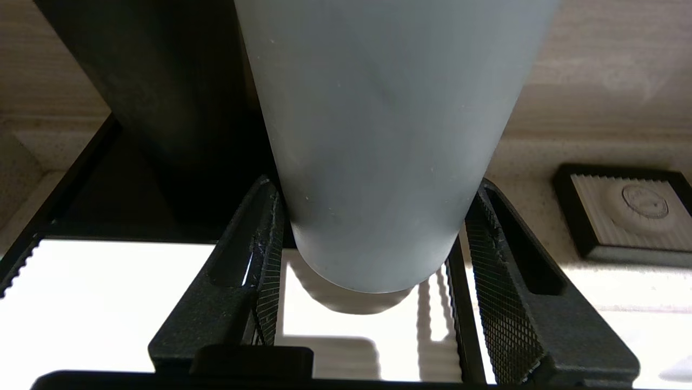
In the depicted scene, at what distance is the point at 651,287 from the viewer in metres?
0.24

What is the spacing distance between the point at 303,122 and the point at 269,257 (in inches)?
1.81

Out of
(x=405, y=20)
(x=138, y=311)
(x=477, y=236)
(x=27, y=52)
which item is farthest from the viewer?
(x=27, y=52)

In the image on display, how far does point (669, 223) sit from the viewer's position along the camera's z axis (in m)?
0.24

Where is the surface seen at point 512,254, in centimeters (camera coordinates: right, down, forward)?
(4.8, 1.5, 10.0)

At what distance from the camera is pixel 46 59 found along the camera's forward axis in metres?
0.23

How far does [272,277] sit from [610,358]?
8.7 centimetres

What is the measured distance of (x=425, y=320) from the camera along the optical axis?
155 mm

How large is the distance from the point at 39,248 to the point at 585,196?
34.1 cm

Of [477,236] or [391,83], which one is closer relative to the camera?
[391,83]

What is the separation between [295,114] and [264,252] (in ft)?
0.15

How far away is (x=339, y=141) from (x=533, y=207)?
9.52 inches

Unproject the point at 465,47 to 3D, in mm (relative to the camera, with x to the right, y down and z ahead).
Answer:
(22, -28, 64)

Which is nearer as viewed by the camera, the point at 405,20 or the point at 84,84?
the point at 405,20

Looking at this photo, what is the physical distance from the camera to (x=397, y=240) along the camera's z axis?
0.349 ft

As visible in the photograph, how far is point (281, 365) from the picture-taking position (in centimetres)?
6.9

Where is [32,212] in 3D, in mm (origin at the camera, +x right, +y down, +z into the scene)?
(-240, 9, 268)

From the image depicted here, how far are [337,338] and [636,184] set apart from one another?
10.42 inches

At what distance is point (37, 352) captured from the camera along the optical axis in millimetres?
143

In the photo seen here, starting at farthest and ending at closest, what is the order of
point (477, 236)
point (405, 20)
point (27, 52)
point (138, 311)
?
point (27, 52) > point (138, 311) > point (477, 236) > point (405, 20)

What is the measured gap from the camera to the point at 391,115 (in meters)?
0.07

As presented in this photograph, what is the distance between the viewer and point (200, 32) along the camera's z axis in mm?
142

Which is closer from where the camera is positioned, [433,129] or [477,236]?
[433,129]
